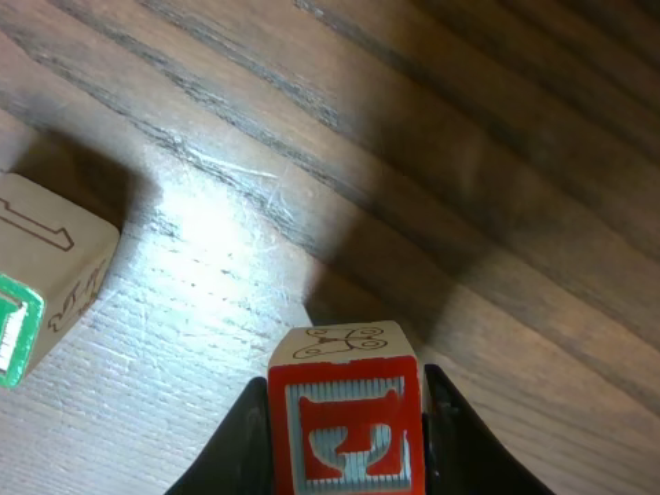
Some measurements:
1. Compared to pixel (400, 374), how much farther from the lens is pixel (156, 271)? Give it in cm.
Taking pixel (400, 374) as the reference, pixel (156, 271) is farther away by 3.5 cm.
2. Compared to pixel (272, 454), how much farther from the lens is pixel (586, 70)? Give it in cm.
Taking pixel (272, 454) as the reference, pixel (586, 70) is farther away by 2.5 cm.
3. How far is pixel (156, 271) away from pixel (355, 447)? Give it in cm.
Pixel (156, 271) and pixel (355, 447) are 6.8 cm apart.
